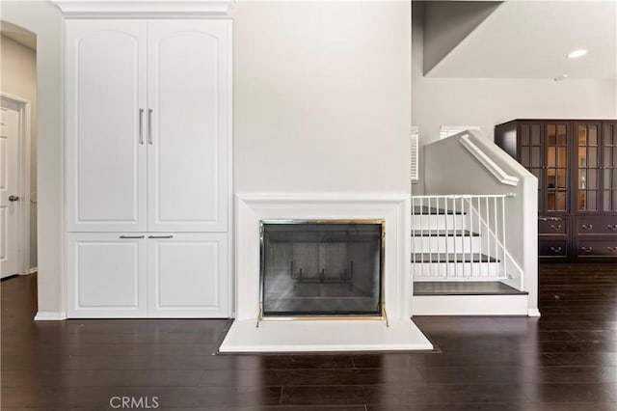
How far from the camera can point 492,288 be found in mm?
3145

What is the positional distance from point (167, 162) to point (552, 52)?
15.9 ft

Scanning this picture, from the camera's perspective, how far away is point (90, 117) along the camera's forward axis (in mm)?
2840

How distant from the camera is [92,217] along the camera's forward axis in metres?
2.87

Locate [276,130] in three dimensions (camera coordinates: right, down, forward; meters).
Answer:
(-0.26, -0.60, 2.86)

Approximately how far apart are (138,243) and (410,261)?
218 centimetres

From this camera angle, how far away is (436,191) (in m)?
5.50

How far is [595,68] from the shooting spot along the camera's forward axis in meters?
5.30

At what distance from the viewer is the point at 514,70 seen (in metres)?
5.36

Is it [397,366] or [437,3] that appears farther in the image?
[437,3]

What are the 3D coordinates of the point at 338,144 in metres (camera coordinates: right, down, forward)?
(0.24, -0.49, 2.87)

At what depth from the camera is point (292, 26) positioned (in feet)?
9.29

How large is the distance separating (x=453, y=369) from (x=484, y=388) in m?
0.21

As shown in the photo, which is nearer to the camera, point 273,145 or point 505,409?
point 505,409

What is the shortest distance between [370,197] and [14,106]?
14.6 feet

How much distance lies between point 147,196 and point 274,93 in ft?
4.28

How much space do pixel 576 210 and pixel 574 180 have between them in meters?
0.44

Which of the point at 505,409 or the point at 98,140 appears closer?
the point at 505,409

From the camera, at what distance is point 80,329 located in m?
2.66

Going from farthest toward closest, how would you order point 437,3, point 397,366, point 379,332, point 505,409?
1. point 437,3
2. point 379,332
3. point 397,366
4. point 505,409

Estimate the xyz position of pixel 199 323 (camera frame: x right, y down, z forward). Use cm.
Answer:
(-85, 91, 277)

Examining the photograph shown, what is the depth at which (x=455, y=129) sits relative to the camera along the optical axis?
5.89 metres

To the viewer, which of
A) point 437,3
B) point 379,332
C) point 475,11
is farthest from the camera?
point 437,3
